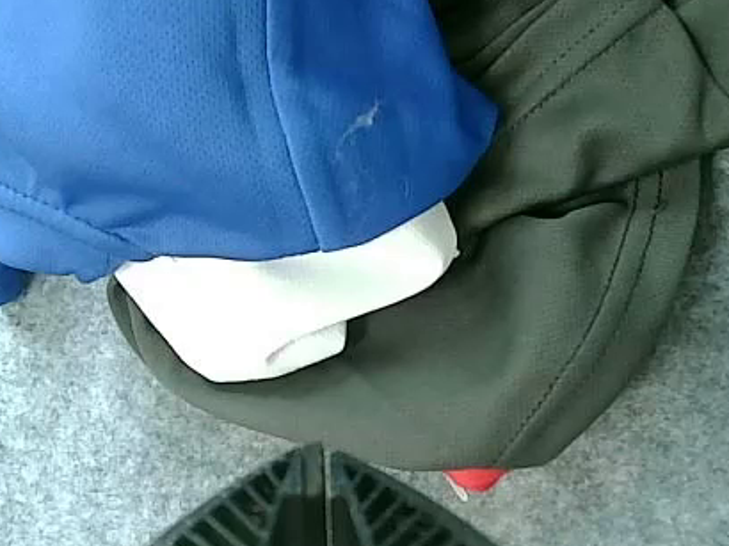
Operator: Compute the depth of the spot at pixel (109, 52) in camera coordinates. Give it in mm. No need to be exact. Return JSON.
Robot: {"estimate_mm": 179}
Operator: Is it the case that the spot at pixel (80, 303) is closer to the camera than the spot at pixel (368, 144)? Return JSON.
Robot: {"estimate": false}
Operator: Let me know whether the spot at pixel (475, 22) is farther from the camera than 100 mm. Return JSON.
Robot: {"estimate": true}
Operator: please estimate depth for the spot at pixel (271, 303)
Give it in mm. No need to be exact. Return JSON.
Robot: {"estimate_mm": 214}
Operator: Kindly provide the distance between the spot at pixel (109, 52) and the spot at pixel (408, 8). Give it in mm. No need to be exact. Return JSON.
Robot: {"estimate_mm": 69}
Operator: Does the spot at pixel (408, 8) lie beyond 400 mm of the camera? Return JSON.
Robot: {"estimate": false}
Operator: I want to know how far the spot at pixel (196, 246) is from the camera. Give it in mm. No need to be exact. Return JSON.
Robot: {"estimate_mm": 203}
